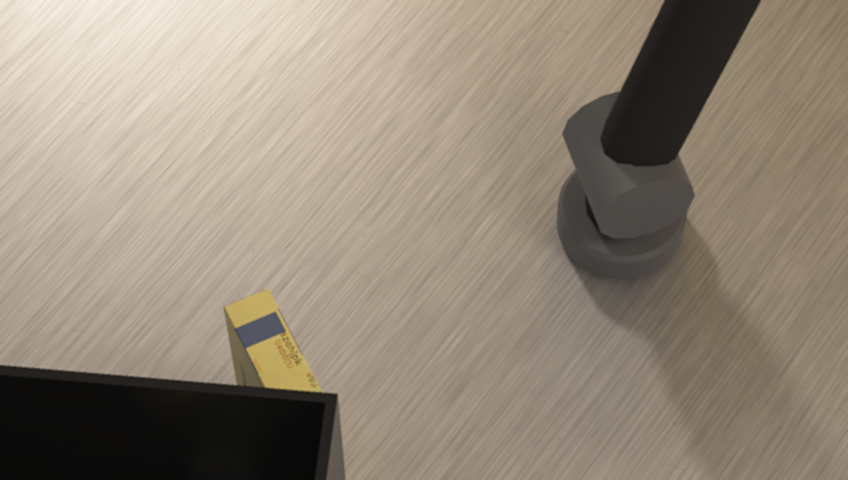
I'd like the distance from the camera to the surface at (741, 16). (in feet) That's 5.5 feet.
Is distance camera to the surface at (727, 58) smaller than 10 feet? Yes
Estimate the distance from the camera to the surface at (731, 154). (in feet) It's 6.5 feet away.
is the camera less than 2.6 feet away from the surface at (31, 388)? No
